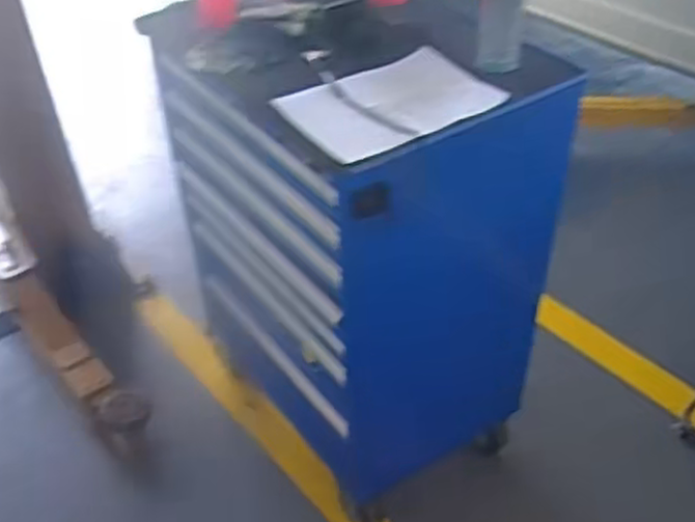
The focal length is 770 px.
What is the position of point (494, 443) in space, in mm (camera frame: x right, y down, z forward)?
(340, 424, 1765)

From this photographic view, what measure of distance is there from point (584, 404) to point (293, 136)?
3.933 feet

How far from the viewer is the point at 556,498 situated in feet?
6.72

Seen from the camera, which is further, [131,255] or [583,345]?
[131,255]

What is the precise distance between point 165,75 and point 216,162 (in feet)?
0.63

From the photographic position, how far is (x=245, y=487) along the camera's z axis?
178.8 centimetres

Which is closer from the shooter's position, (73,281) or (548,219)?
(548,219)

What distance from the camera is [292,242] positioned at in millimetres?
1278

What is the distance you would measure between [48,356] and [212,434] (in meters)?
0.50

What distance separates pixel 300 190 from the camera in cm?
117.6

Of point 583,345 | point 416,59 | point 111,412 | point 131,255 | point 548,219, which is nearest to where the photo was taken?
point 416,59

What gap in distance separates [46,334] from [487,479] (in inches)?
46.48

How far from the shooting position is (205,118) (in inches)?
55.22

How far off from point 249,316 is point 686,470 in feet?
3.65

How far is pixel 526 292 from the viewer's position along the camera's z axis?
1593 millimetres

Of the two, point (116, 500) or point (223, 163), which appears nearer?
point (223, 163)

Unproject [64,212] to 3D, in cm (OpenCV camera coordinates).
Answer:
(-75.9, -12.9, 207.2)

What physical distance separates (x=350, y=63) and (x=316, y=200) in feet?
0.91

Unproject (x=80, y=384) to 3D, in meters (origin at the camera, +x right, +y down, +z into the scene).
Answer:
(-0.672, 0.309, 1.895)

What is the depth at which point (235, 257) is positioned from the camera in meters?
1.57

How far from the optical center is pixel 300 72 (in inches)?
49.84

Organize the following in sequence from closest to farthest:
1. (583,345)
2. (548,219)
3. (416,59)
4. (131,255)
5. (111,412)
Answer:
(416,59), (548,219), (111,412), (583,345), (131,255)

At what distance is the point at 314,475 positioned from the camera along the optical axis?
1727 millimetres
